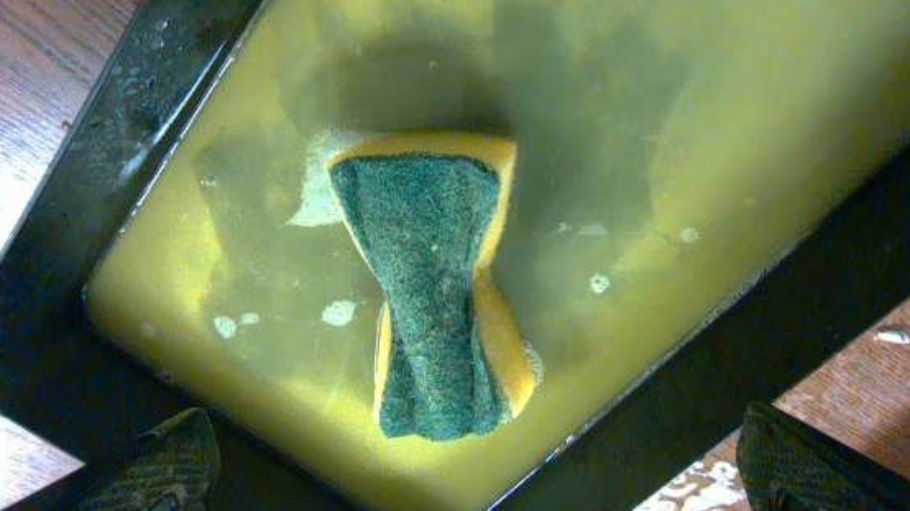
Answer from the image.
- Compute the left/right, up/down and forward/back components of the move to the sponge, in the hand frame. In centimeters, please. Roughly is fine.
= left 1 / up 3 / forward 6
- how far till the fingertips are even with the black tray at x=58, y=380
In centimeters, please. Roughly is fine. Number only.
= 6
- In this wrist-cam shot, is the black tray on the left or the right side of the fingers?
= left
